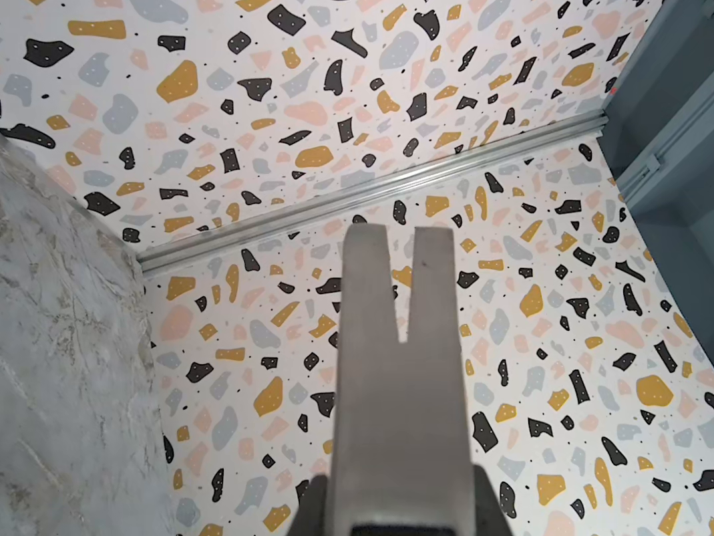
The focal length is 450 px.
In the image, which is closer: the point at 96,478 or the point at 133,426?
the point at 96,478

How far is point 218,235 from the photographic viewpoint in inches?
32.22

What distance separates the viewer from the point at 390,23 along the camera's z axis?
0.557m

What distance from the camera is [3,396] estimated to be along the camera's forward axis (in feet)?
1.249

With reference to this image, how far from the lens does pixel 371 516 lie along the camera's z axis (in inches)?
2.57

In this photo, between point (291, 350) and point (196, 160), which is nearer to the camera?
point (196, 160)

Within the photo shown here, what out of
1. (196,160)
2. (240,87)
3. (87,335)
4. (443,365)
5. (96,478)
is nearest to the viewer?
(443,365)

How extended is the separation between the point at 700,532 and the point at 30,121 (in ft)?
3.721

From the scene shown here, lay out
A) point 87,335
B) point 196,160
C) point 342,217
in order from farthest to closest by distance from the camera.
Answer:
point 342,217
point 196,160
point 87,335

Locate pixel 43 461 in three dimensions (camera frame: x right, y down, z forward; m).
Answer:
(-0.269, 0.154, 0.409)

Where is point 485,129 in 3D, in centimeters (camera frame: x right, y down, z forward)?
(25.3, -25.4, 85.8)

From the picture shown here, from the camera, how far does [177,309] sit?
78.8cm

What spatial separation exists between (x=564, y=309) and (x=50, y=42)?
0.862 meters

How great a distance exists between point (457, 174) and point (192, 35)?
583 millimetres

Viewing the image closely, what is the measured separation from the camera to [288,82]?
587mm

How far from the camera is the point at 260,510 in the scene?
701 millimetres

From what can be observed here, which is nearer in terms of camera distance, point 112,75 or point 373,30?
point 112,75

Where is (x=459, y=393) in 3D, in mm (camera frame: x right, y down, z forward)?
(17, 20, 77)

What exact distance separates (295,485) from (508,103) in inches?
27.90

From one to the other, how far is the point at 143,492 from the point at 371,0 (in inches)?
24.14

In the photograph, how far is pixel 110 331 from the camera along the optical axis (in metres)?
0.587

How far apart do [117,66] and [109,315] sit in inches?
11.37

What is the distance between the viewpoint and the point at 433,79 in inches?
26.57
